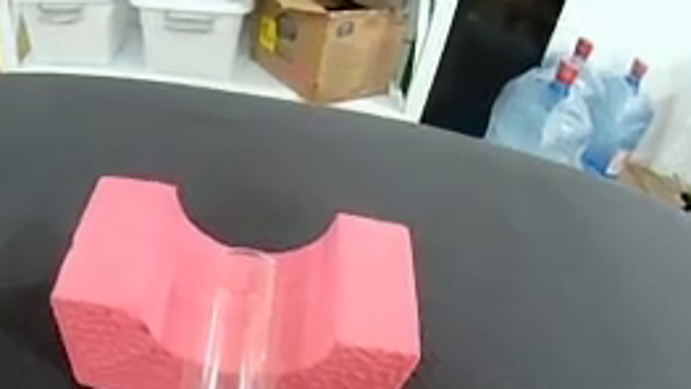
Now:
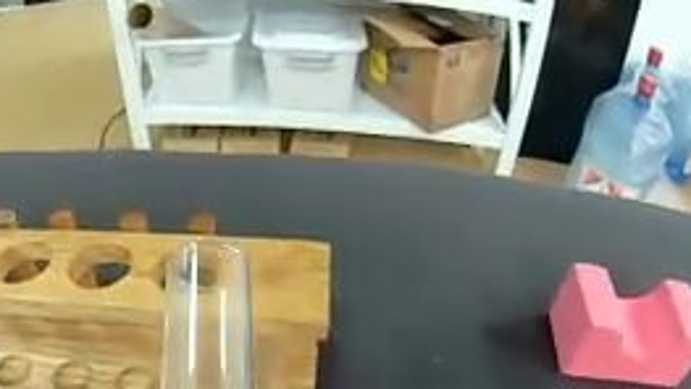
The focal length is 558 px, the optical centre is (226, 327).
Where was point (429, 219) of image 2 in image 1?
[12, 137]
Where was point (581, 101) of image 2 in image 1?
[493, 84]
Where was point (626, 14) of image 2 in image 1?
[554, 0]
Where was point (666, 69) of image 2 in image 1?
[595, 63]
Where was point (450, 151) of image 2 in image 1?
[343, 129]
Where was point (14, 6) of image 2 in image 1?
out of view
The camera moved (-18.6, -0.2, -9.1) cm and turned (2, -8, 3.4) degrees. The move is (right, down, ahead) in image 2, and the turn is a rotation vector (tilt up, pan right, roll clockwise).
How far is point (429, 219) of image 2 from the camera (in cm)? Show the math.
Match in image 1: (12, 137)
Lens distortion: too large to triangulate
Depth ≈ 31.6 cm
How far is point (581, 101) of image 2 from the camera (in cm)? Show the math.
Match in image 1: (493, 84)
Lens distortion: too large to triangulate
Depth ≈ 139.6 cm
